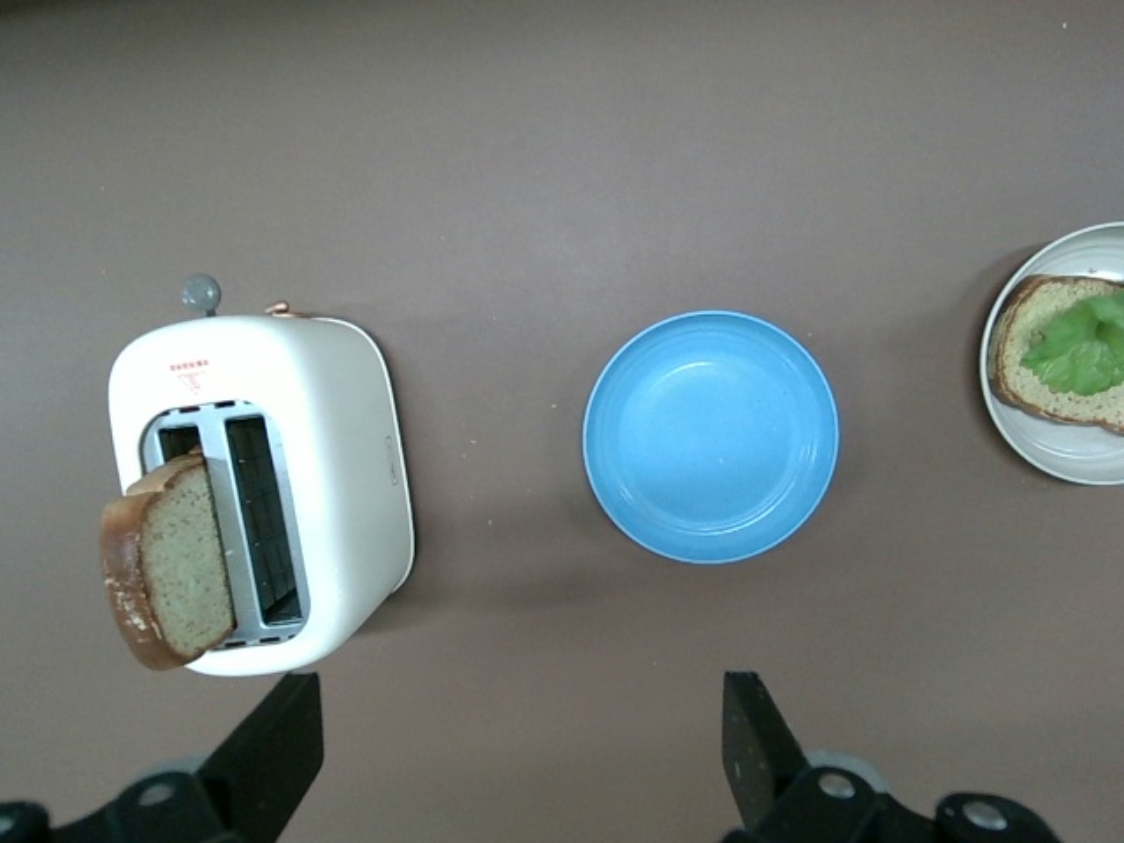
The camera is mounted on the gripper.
Question: Exceeds 9 cm in width: the blue plate? True or false?
Answer: true

Question: How far back from the lens is the lettuce leaf? Tell me briefly.
Answer: Close to 50.3 cm.

Question: What distance separates the toaster @ (283, 396) from the lettuce leaf @ (1075, 355)? Tell me briefly.
Answer: It's about 55.7 cm.

Question: Distance of the bread slice @ (162, 545) relative to the blue plate @ (712, 420)? Tell me briefly.
Answer: I get 38.6 cm.

